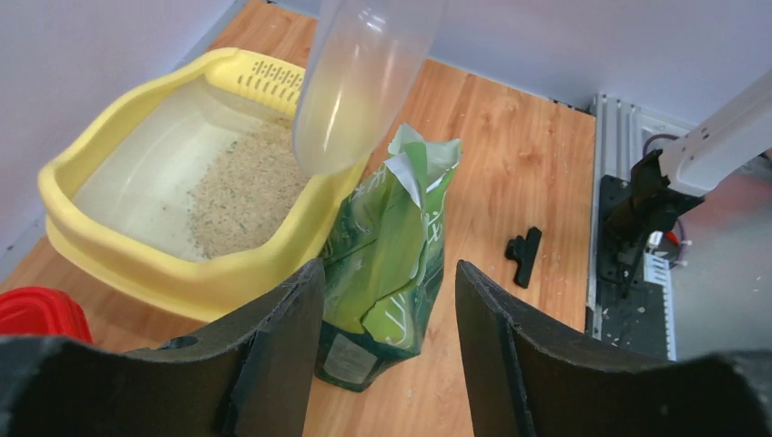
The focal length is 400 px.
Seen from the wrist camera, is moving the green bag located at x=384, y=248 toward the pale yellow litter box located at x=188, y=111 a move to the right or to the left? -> left
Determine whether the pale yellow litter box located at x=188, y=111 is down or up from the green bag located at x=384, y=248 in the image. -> up
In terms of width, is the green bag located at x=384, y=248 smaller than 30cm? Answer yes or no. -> yes
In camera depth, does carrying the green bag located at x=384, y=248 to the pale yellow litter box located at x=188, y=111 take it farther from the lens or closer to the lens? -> farther
